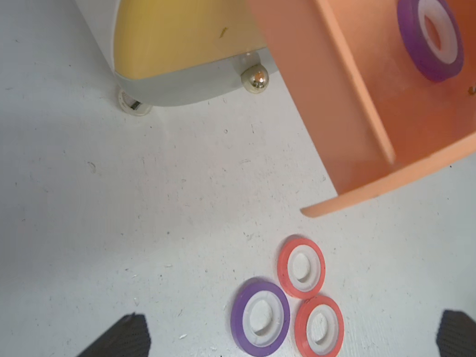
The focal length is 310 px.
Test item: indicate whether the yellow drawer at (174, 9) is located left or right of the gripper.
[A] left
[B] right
A
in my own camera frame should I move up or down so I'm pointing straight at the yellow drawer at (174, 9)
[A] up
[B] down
A
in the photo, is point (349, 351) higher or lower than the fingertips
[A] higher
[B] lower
B
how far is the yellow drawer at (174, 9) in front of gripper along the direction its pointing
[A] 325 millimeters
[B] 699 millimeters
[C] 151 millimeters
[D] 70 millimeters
D
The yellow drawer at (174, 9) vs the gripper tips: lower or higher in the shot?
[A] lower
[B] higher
B
